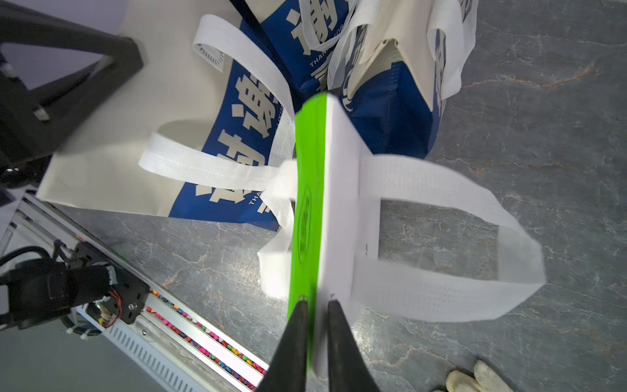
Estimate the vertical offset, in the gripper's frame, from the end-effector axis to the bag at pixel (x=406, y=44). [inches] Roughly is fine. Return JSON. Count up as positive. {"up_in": 4}
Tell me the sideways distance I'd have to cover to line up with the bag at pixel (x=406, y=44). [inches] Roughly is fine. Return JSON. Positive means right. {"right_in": 2}
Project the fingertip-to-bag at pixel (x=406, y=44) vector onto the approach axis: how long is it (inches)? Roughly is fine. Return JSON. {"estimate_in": 3}
